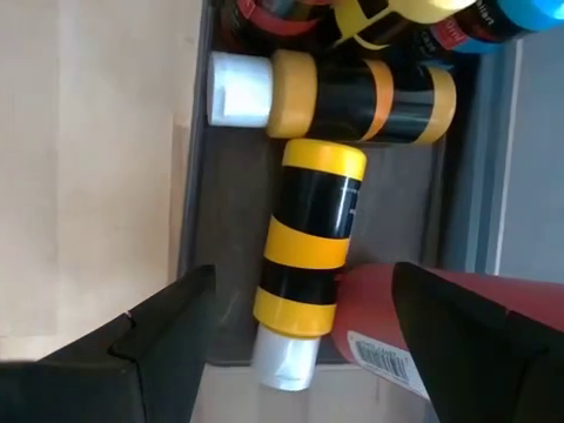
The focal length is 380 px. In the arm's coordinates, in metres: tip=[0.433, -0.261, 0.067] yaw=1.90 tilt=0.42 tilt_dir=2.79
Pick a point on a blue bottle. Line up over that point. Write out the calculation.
Blue bottle: pixel (494, 21)
Going straight down, the gripper lands at: (269, 253)
Error right in the image ≈ 0.066 m
Error up in the image ≈ 0.081 m
Image right, in the arm's axes = (cos(yaw), sin(yaw)) = (cos(1.90), sin(1.90)) = (-0.323, 0.946)
Image up, in the arm's axes = (-sin(yaw), cos(yaw)) = (-0.946, -0.323)
Move = error right · image right + error up · image up = 0.066 · (-0.323, 0.946) + 0.081 · (-0.946, -0.323) = (-0.098, 0.036) m
Goal = tip + move = (0.433, -0.261) + (-0.098, 0.036) = (0.335, -0.225) m
Length of the move = √((-0.098)² + 0.036²) = 0.104 m
Lined up before the move (within 0.02 m)? 0.104 ≥ 0.02, so no
